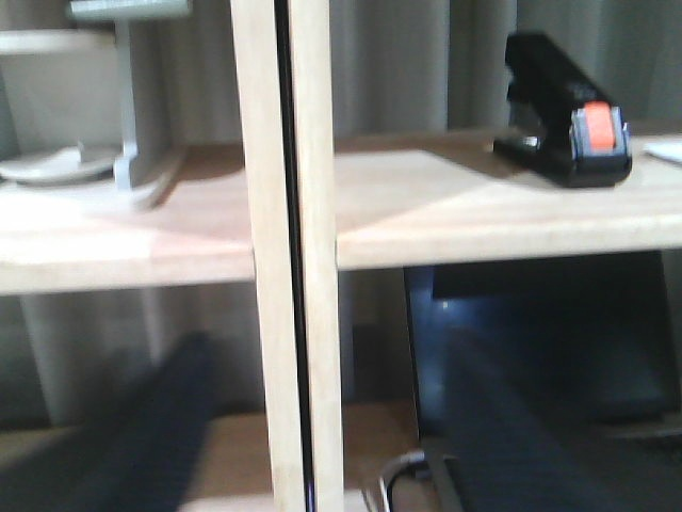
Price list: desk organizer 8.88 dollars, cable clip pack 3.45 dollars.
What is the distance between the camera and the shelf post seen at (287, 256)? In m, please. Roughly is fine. Close to 0.26m.
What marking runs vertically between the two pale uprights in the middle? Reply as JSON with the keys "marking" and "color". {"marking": "narrow vertical stripe", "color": "black"}
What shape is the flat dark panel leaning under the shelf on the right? Roughly rectangular
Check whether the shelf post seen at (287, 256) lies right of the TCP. No.
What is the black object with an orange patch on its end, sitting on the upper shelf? It looks like a stapler
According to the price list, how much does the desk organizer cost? The desk organizer costs 8.88 dollars.
